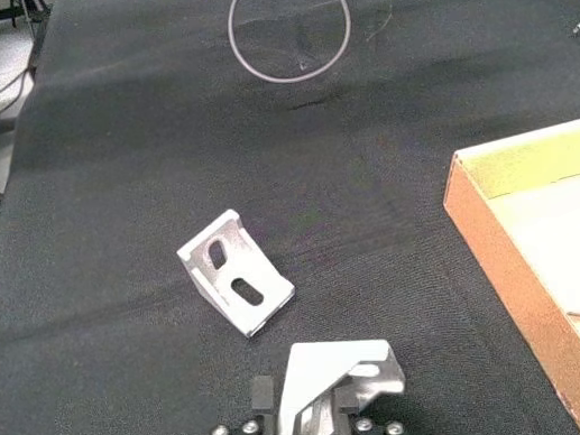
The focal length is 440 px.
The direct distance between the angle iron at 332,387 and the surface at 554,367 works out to 103 mm.
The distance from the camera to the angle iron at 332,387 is 148 mm.
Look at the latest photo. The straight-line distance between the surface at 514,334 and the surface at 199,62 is 322 mm.
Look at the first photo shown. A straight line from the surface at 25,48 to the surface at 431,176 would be 2368 mm long.
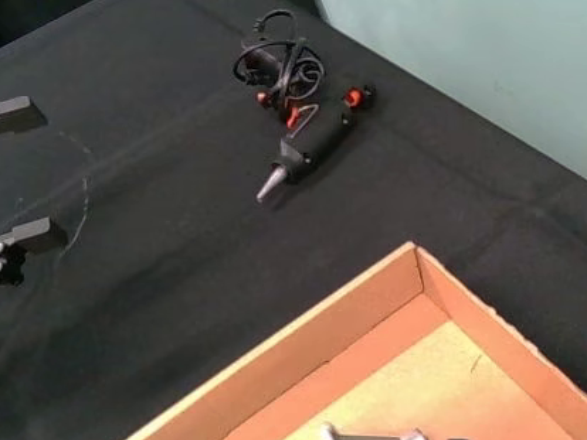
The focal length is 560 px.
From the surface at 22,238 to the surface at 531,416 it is 256 mm.
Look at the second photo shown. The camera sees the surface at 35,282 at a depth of 400 mm.
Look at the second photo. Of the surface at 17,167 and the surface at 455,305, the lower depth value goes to the surface at 455,305.
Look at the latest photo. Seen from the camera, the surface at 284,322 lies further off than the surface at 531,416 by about 78 mm.
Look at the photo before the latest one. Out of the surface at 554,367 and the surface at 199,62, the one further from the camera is the surface at 199,62.
